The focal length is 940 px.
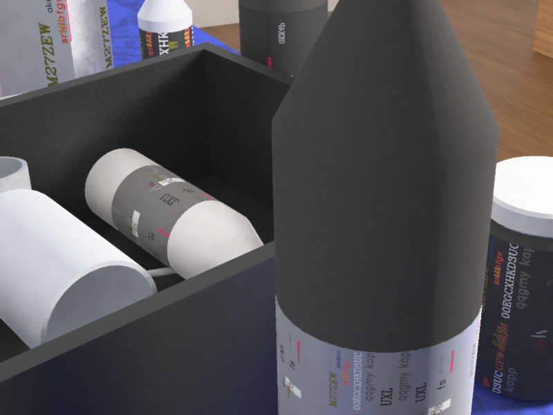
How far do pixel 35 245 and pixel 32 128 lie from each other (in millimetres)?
199

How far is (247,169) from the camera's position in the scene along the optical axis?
30.95 inches

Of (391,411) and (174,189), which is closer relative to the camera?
(391,411)

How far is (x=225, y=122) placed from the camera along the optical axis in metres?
0.79

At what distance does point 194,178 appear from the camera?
823mm

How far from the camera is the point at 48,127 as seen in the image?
0.71 m

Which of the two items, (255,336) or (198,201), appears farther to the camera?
(198,201)

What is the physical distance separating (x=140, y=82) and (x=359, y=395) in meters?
0.43

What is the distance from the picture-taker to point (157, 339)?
18.12 inches

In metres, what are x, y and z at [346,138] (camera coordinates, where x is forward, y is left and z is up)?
(0.330, -0.025, 0.024)

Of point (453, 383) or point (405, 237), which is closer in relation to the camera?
point (405, 237)

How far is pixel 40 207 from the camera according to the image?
56.1 centimetres

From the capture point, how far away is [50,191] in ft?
2.40

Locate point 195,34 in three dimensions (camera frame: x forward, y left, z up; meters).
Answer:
(1.179, 0.101, 0.217)

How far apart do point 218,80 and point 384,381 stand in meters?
0.45

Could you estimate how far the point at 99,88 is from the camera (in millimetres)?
726

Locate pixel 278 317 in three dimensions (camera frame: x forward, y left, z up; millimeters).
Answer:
(396, -1, -46)

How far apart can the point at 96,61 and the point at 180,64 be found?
0.12 m

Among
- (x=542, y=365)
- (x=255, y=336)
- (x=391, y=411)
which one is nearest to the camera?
(x=391, y=411)

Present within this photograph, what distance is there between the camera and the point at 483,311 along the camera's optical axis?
551 mm

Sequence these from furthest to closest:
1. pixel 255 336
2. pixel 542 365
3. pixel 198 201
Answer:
pixel 198 201, pixel 542 365, pixel 255 336

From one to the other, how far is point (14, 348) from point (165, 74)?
26.0 cm

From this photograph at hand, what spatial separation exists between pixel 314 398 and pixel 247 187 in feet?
1.38
